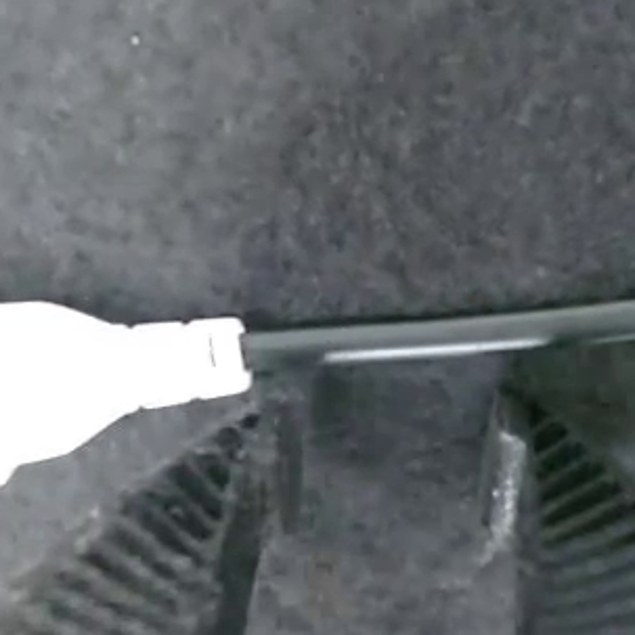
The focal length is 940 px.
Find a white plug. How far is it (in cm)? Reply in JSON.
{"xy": [24, 380], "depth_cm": 14.2}
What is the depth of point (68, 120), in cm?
13.1
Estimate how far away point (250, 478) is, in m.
0.11
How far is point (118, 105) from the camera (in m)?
0.13
